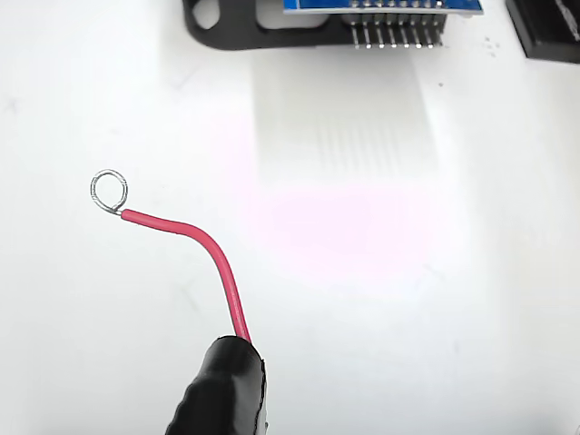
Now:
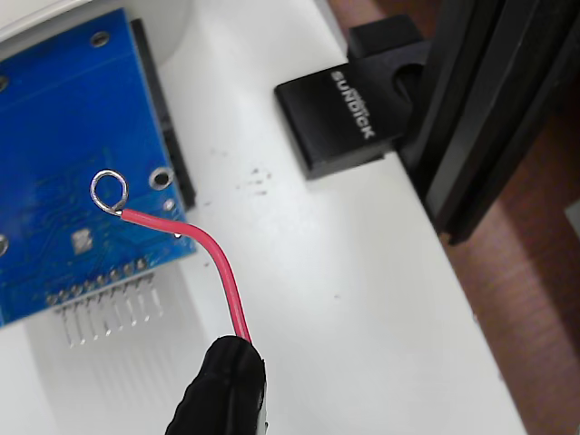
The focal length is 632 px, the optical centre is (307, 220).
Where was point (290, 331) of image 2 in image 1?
[503, 150]
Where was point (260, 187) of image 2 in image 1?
[490, 50]
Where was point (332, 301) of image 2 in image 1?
[538, 140]
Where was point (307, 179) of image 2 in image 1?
[526, 56]
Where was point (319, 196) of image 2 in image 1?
[534, 70]
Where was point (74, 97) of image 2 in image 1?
out of view
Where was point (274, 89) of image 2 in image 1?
out of view
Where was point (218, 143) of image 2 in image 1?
[459, 14]
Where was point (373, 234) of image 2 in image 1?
[572, 108]
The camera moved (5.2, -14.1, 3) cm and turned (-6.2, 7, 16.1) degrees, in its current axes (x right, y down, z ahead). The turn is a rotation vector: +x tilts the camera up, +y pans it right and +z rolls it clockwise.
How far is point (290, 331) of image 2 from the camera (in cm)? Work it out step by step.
Match in image 1: (503, 150)
Lens distortion: too large to triangulate
Depth ≈ 28.0 cm
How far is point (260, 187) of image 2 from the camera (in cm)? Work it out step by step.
Match in image 1: (490, 50)
Lens distortion: too large to triangulate
Depth ≈ 30.7 cm
